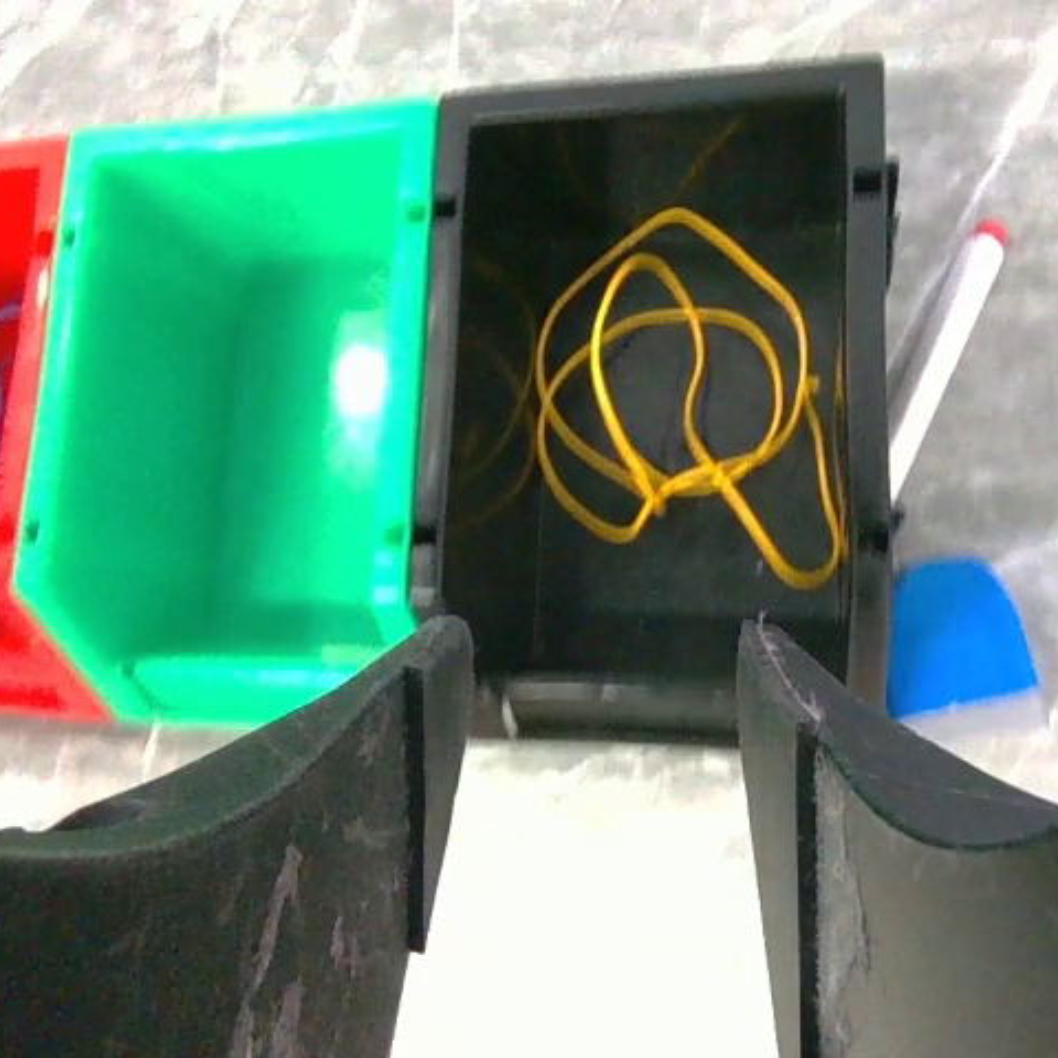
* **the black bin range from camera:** 12.2 inches
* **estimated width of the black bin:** 4.6 inches
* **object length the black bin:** 7.1 inches
